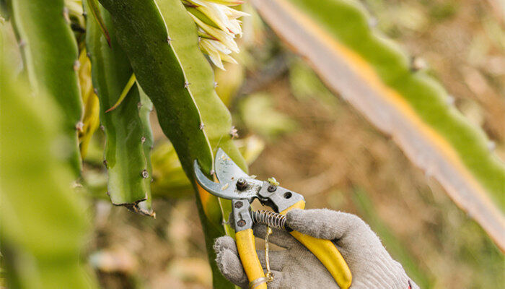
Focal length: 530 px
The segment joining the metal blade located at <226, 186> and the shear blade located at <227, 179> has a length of 7 millimeters.
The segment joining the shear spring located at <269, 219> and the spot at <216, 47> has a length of 170 millimeters.
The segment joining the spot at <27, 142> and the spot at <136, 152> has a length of 212 millimeters.
